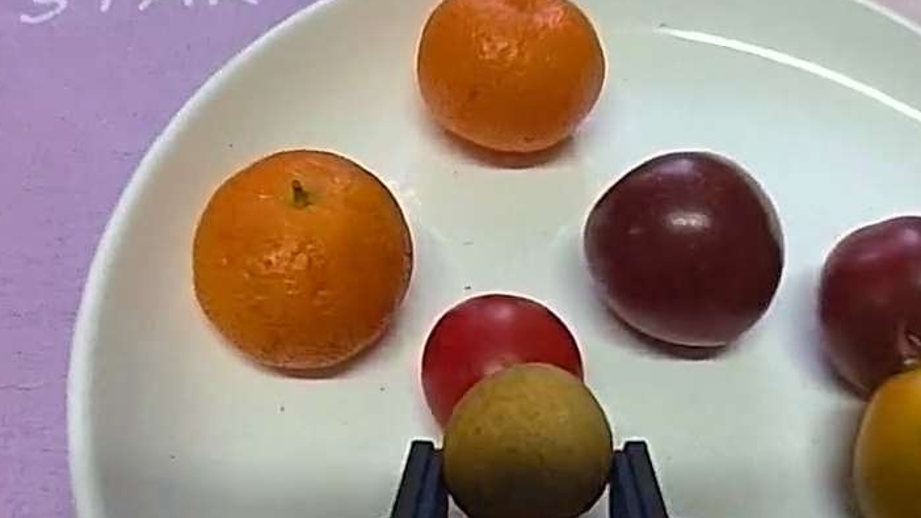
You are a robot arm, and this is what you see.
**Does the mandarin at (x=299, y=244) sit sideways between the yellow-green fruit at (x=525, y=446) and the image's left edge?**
Yes.

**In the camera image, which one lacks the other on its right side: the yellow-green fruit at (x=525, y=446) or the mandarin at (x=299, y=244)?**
The yellow-green fruit.

